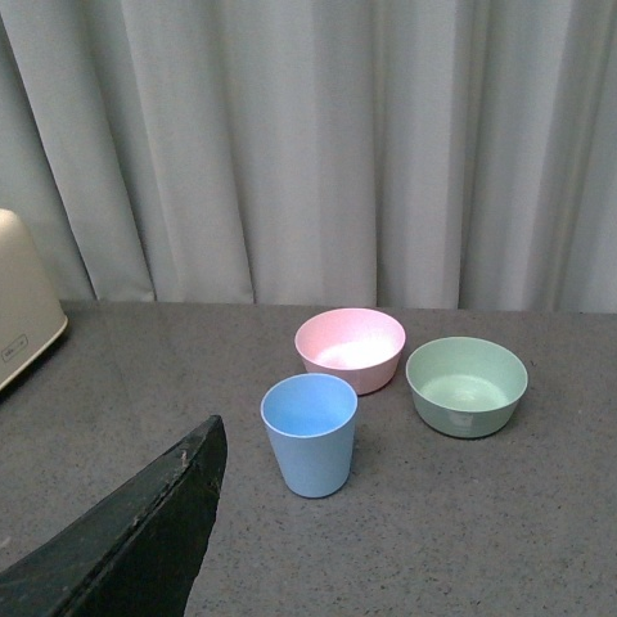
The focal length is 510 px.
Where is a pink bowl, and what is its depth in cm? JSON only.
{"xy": [347, 343], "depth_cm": 61.0}
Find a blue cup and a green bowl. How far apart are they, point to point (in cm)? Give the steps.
Blue cup: pixel (307, 410), depth ~ 45.1 cm
Green bowl: pixel (467, 382), depth ~ 55.2 cm
Offset across the image ~ 15.7 cm
Depth offset = 55.2 - 45.1 = 10.1 cm
Straight-line distance = sqrt(offset across the image**2 + depth offset**2) = sqrt(15.7**2 + 10.1**2) = 18.7 cm
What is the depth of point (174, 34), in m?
0.520
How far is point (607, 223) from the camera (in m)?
0.664
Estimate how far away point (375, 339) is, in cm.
60.5
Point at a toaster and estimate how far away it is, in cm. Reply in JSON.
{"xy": [18, 318], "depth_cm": 55.3}
